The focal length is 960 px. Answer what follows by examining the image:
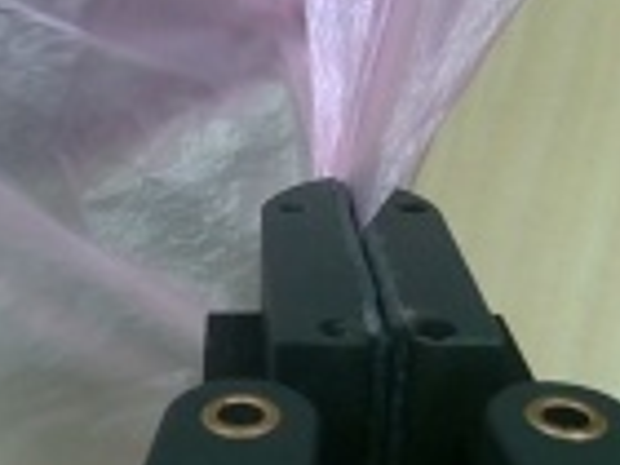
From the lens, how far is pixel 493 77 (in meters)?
0.39

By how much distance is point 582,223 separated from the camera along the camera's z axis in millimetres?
347

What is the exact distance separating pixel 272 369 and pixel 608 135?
0.31 m

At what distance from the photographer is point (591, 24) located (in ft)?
1.33

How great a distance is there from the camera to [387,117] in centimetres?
13.8

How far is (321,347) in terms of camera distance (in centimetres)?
8.1

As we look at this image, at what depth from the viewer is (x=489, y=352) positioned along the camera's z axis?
8.1cm

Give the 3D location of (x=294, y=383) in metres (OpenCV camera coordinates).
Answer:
(-0.001, 0.013, 0.082)

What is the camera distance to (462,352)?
0.08m

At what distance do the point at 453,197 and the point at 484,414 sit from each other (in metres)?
0.28

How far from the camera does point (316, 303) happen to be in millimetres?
88

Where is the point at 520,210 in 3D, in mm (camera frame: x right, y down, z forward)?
(75, -8, 352)

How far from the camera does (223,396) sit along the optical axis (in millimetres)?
75

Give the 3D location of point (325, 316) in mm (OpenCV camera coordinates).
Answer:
(1, 7, 86)
